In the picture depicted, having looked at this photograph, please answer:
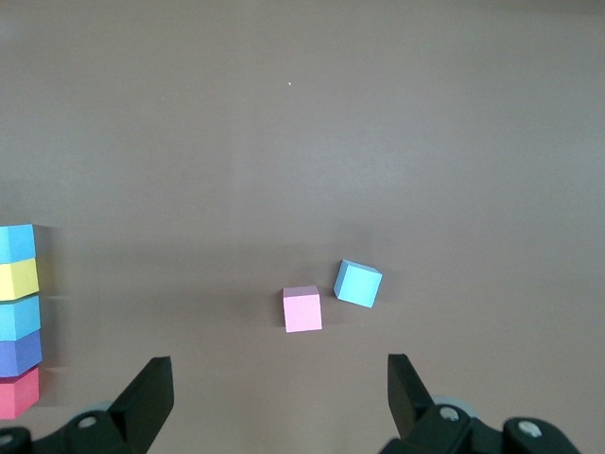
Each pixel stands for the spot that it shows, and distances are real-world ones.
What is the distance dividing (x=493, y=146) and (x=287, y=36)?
0.412 metres

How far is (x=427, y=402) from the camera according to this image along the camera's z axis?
4.43 inches

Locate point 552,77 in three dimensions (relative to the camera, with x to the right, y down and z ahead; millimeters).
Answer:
(442, -270, 646)

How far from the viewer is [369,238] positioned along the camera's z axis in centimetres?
66.0

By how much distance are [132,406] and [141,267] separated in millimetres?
586

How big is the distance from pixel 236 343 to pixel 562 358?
0.619 m

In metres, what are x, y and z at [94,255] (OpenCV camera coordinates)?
(-0.375, 0.049, 0.646)

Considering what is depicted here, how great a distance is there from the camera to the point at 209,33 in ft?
2.033

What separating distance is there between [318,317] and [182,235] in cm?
27.6

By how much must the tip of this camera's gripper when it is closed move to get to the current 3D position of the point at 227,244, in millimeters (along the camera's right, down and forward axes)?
(-127, -31, 488)

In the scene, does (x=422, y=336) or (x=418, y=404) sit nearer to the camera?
(x=418, y=404)

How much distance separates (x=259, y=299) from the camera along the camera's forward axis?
2.173ft

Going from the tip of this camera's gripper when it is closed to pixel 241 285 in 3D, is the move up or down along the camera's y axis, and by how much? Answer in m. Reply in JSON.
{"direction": "down", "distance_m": 0.042}

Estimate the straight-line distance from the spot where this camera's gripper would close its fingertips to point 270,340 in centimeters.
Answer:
52.9

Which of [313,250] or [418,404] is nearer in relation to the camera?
[418,404]

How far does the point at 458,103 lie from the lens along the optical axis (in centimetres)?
64.5

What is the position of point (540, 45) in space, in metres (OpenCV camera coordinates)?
(0.416, -0.323, 0.640)

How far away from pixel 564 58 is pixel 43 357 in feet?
3.542

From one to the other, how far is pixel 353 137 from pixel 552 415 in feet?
2.152

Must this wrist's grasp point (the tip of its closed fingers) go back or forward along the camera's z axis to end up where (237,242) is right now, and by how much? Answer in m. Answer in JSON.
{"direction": "forward", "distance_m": 0.489}

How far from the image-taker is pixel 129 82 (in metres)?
0.622

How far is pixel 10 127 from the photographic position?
2.041 ft

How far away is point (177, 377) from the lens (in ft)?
2.196

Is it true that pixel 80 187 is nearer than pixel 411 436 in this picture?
No

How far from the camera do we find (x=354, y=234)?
2.161 feet
